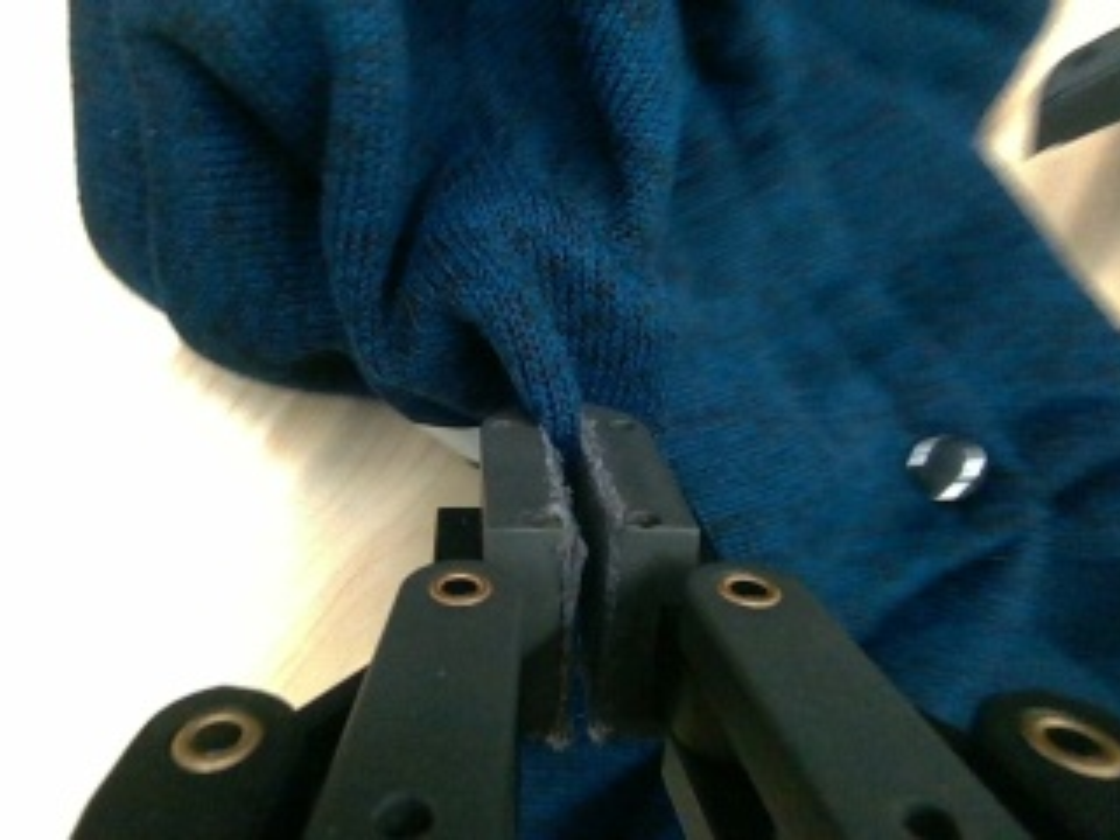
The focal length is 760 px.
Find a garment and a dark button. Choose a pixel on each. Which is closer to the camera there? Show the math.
Garment: pixel (645, 208), depth ≈ 9.4 cm
Dark button: pixel (946, 463), depth ≈ 16.4 cm
Comparison: 9.4 < 16.4
Answer: garment
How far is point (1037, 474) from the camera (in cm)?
16.8
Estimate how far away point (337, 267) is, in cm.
9.3
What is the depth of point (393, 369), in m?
0.102
